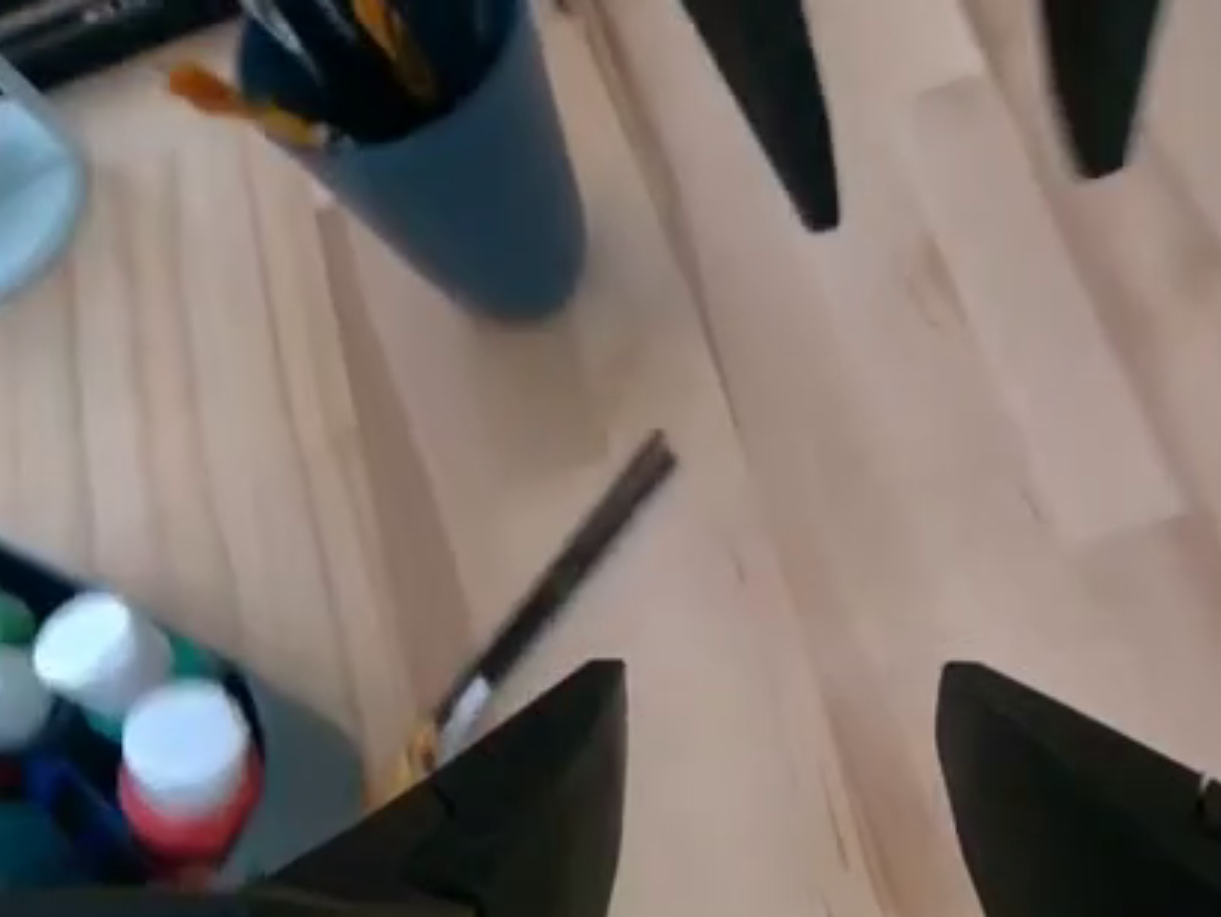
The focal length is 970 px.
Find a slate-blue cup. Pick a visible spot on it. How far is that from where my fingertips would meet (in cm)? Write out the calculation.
Where the fingertips would meet: at (791, 712), depth ~ 11.0 cm
Slate-blue cup: at (466, 192), depth ~ 28.5 cm
Forward = object depth - fingertip depth = 28.5 - 11.0 = 17.5 cm
Right of the fingertips ~ -8.0 cm
Down from the fingertips ~ -12.4 cm
Distance = sqrt(forward**2 + right**2 + down**2) = sqrt(17.5**2 + (-8.0)**2 + (-12.4)**2) = 22.9 cm
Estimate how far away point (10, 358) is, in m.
0.410
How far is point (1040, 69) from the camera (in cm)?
37.4
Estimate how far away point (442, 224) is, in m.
0.299
